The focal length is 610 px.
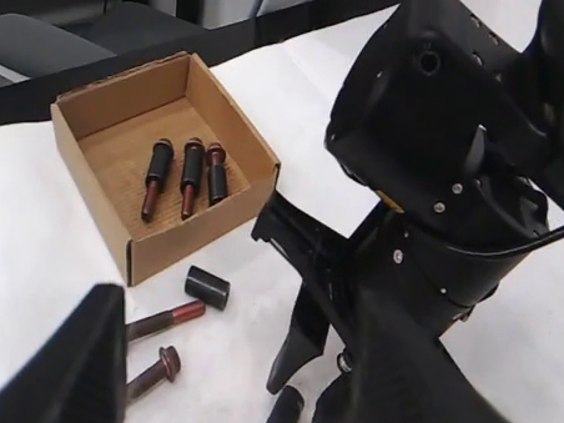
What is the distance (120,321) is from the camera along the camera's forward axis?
0.108 m

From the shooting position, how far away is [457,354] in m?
0.431

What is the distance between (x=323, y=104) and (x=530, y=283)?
23.8cm

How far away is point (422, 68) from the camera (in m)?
0.233

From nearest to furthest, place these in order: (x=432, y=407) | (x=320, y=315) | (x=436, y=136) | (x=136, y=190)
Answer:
1. (x=432, y=407)
2. (x=436, y=136)
3. (x=320, y=315)
4. (x=136, y=190)

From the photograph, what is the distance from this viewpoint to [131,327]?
392mm

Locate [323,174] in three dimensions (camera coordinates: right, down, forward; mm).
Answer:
(35, -32, 524)

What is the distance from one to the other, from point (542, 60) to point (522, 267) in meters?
0.273

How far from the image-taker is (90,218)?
0.458 m

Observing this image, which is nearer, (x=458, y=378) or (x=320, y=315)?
(x=458, y=378)

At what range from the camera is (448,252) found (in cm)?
27.6

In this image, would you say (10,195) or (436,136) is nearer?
(436,136)

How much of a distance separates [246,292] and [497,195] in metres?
0.217

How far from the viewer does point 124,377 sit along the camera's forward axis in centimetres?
11.7

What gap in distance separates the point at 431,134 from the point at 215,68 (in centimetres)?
39.7

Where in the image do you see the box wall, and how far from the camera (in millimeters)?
(199, 227), 434 millimeters

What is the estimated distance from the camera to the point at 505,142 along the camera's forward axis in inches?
9.59

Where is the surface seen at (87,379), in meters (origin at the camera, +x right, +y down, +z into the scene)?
(-0.028, 0.024, 0.091)
